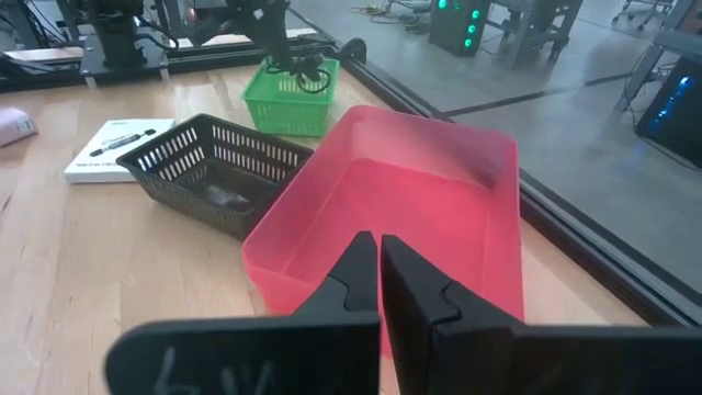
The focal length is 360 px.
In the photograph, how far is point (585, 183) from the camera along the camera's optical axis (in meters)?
1.899

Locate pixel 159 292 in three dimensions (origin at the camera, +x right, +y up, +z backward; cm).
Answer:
(-15.5, -7.9, -28.7)

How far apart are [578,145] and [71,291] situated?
2567 millimetres

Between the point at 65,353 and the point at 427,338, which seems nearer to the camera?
the point at 427,338

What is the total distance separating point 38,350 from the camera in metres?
0.246

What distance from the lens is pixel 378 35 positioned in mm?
3696

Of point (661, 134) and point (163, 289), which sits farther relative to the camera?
point (661, 134)

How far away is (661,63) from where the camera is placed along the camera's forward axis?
7.903 ft

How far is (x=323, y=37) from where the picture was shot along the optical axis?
743 mm

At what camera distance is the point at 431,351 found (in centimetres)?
6.2

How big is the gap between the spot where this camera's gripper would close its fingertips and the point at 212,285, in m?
0.232

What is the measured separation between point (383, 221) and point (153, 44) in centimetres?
54.7

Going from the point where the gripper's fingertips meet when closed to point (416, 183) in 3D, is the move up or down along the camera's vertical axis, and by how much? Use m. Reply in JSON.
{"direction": "up", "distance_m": 0.033}

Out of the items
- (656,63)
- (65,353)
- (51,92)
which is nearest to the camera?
(65,353)

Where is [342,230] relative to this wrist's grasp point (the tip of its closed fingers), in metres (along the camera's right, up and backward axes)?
(-0.018, -0.017, -0.246)

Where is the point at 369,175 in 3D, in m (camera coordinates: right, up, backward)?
(0.023, 0.025, -0.428)

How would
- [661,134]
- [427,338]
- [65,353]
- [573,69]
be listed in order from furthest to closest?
[573,69] > [661,134] > [65,353] > [427,338]

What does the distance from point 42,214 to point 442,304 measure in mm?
422

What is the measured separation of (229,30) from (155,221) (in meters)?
0.252

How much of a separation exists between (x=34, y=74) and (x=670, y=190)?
8.570ft

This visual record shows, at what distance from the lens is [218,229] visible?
1.121ft

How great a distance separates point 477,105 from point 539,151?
604mm

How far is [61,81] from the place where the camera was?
1.798 ft

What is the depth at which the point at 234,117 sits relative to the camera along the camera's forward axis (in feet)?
1.681

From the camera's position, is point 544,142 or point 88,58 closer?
point 88,58

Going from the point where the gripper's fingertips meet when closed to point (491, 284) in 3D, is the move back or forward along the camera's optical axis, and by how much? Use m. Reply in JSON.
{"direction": "forward", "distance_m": 0.191}

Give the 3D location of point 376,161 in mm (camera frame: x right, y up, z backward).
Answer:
(34, 43, -448)
